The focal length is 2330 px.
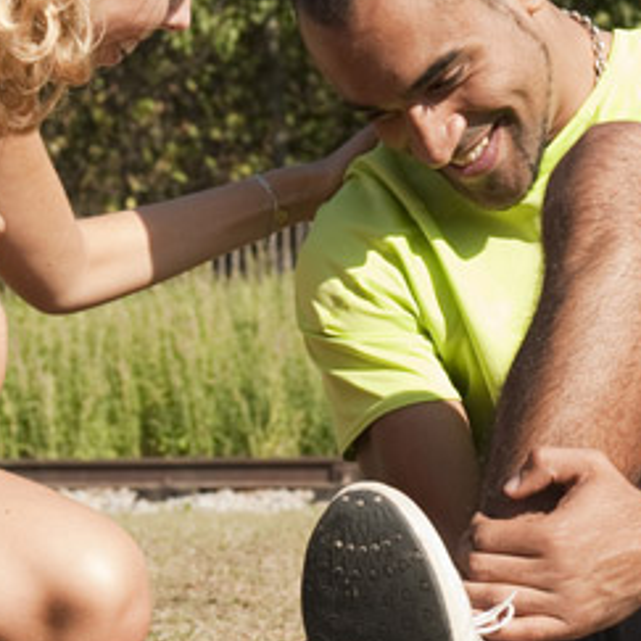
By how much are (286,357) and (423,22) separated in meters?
8.10

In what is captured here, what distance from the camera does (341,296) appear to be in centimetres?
377

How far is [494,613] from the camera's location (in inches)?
116

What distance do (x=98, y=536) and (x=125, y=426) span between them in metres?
8.11

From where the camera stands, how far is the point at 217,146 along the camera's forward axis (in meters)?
27.6

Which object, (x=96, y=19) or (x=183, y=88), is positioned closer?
(x=96, y=19)

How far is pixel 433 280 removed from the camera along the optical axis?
3.77 meters

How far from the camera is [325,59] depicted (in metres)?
3.66

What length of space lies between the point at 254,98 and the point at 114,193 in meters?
1.99

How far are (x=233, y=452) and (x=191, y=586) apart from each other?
490 centimetres

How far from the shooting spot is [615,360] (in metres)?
3.06

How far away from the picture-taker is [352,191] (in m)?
3.91

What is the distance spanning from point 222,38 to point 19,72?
2044 centimetres

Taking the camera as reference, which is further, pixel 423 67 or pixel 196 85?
pixel 196 85

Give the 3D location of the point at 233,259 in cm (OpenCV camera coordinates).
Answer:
(-57, -40, 1521)

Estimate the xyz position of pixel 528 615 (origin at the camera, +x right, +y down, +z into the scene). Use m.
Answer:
(0.26, 0.37, 2.95)

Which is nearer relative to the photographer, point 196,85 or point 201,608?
point 201,608

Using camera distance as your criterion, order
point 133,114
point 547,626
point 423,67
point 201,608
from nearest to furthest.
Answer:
1. point 547,626
2. point 423,67
3. point 201,608
4. point 133,114

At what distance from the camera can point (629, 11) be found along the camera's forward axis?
25606mm

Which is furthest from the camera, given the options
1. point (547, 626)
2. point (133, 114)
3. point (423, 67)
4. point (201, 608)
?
point (133, 114)

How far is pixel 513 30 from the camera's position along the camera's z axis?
367 cm

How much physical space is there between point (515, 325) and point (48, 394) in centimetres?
789

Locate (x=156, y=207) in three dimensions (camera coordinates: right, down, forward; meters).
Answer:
(-0.29, -0.20, 4.17)
